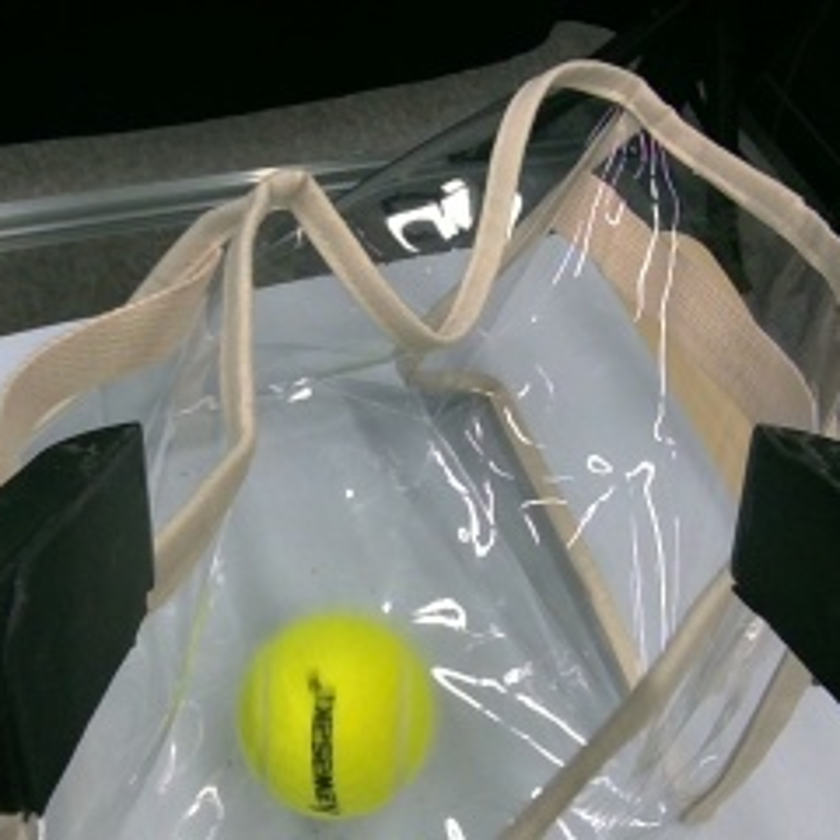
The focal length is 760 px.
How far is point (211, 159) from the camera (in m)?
1.249
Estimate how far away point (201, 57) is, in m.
1.157
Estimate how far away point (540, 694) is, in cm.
31.4
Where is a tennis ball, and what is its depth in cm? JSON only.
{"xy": [337, 691], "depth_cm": 27.8}
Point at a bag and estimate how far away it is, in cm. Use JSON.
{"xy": [449, 376], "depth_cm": 37.5}
